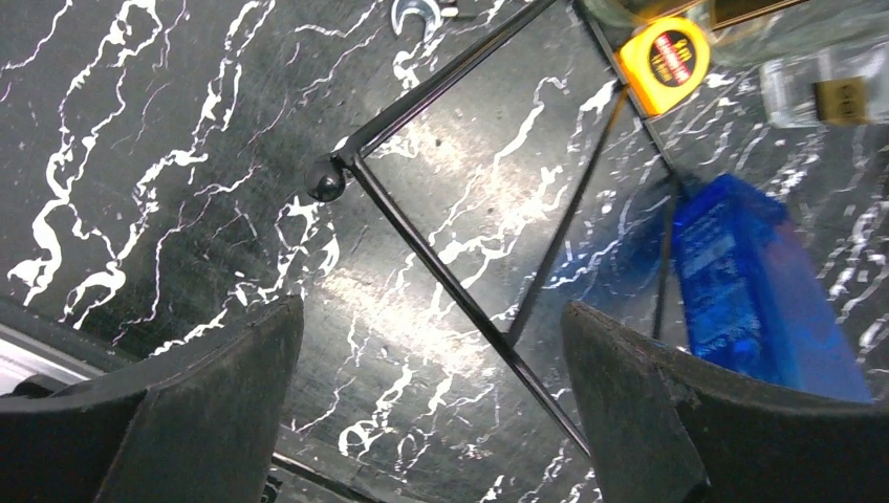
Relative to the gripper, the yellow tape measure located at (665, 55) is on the right.
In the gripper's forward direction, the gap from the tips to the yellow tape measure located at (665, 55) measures 23 cm.
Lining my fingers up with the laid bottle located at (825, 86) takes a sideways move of 27 cm right.
